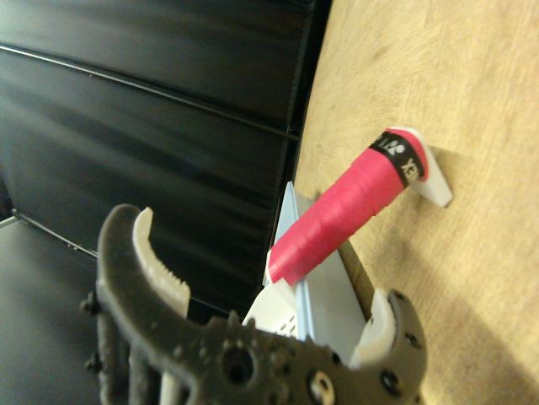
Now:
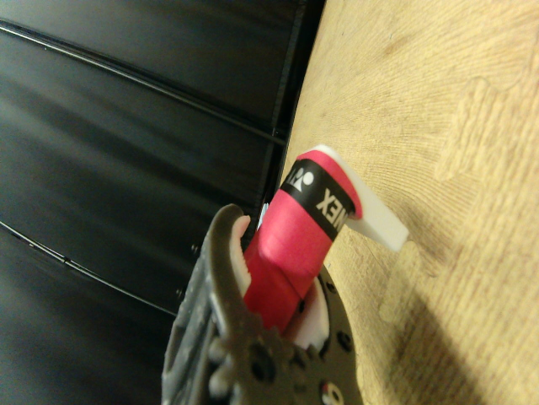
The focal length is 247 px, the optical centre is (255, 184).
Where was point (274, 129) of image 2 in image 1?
[288, 127]
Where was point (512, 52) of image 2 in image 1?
[428, 58]
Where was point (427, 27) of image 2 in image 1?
[395, 42]
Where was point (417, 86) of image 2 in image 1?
[389, 80]
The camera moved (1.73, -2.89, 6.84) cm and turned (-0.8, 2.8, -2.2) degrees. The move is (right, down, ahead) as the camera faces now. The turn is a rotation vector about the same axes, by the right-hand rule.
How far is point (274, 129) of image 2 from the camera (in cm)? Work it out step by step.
In image 1: (288, 127)
Lens distortion: small
Corrected for the turn = (288, 127) rotated by (0.8, -2.8, 2.2) degrees = (278, 125)
Parallax in x = 278 - 274 = 4 px, too small to triangulate
Depth ≈ 55.7 cm
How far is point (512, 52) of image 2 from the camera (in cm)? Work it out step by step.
In image 1: (428, 58)
Lens distortion: too large to triangulate
Depth ≈ 6.4 cm
